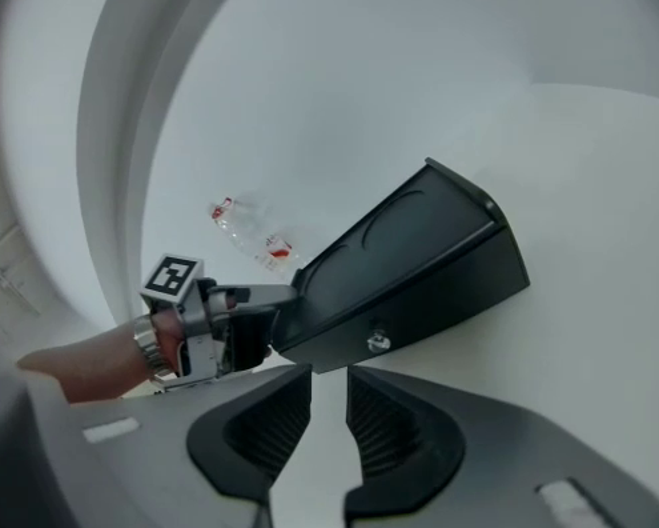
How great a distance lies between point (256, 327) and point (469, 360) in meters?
0.24

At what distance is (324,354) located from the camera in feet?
0.65

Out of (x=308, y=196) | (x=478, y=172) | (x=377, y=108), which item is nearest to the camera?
(x=478, y=172)

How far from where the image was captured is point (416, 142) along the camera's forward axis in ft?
1.15

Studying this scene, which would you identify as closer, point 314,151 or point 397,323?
point 397,323

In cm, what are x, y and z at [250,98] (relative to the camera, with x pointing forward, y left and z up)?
(32.8, 15.8, 33.8)

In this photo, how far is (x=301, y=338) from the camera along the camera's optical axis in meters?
0.19

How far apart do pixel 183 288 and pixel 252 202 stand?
0.35 metres

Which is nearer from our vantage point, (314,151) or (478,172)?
(478,172)

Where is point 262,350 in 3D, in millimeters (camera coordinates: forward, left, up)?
(245, 88, -113)

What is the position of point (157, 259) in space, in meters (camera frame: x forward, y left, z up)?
(0.686, 0.712, 0.024)

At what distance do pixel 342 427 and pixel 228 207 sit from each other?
51.8 cm

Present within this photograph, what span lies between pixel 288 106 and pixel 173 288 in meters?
0.38

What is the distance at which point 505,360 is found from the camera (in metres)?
0.10

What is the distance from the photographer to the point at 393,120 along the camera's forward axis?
33.3 centimetres

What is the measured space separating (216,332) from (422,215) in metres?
0.25

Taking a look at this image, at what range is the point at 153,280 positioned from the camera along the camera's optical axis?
19.2 centimetres

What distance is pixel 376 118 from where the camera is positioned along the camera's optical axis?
0.34 metres

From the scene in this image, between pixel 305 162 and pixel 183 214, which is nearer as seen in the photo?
pixel 305 162

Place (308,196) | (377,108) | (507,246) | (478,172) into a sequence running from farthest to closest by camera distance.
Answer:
(308,196)
(377,108)
(478,172)
(507,246)

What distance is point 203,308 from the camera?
0.19 m

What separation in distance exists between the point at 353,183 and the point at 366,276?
1.052ft

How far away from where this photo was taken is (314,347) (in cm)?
19.2
